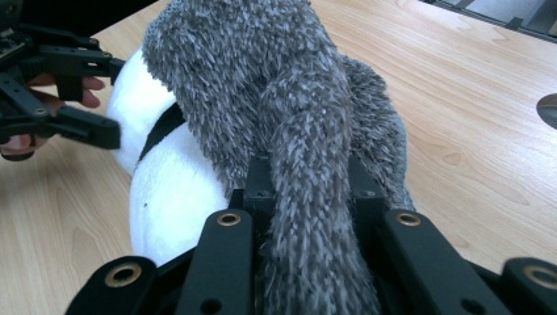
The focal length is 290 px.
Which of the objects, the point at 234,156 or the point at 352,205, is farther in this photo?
the point at 234,156

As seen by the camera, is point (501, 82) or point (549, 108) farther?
point (501, 82)

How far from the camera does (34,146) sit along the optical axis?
0.777 feet

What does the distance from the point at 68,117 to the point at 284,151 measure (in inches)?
7.39

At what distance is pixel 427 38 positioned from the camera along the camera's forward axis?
0.33 m

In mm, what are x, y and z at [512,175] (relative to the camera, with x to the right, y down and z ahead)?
(186, 13, 222)

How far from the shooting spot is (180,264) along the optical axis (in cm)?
6.6

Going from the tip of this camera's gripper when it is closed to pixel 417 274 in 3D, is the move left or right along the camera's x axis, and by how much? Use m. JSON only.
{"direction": "right", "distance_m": 0.018}

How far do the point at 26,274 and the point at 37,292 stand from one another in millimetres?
22

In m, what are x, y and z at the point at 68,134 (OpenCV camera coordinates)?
(-0.148, -0.017, 0.201)

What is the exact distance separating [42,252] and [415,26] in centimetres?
45.4

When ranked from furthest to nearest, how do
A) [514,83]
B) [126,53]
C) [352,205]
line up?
[126,53]
[514,83]
[352,205]

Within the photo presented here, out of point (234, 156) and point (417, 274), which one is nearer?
point (417, 274)

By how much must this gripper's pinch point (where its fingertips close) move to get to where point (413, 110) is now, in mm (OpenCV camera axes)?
(121, -54, 160)

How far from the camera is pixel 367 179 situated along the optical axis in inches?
3.34

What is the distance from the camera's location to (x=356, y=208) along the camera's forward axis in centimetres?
7.6

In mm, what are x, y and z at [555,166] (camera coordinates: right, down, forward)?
(218, 6, 222)

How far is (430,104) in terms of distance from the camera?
0.27m

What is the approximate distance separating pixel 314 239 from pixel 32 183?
0.35 m

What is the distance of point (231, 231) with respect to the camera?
67 mm

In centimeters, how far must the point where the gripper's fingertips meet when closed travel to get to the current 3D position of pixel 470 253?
16.2

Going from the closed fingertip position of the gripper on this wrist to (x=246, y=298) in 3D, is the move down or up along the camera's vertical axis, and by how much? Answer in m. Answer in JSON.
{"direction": "down", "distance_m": 0.016}

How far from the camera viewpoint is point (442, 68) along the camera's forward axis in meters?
0.30

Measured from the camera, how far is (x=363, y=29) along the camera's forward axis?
0.35m

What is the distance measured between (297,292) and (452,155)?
0.751 feet

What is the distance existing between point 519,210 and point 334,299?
22.0cm

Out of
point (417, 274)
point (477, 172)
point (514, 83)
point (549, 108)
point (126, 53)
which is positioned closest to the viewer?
point (417, 274)
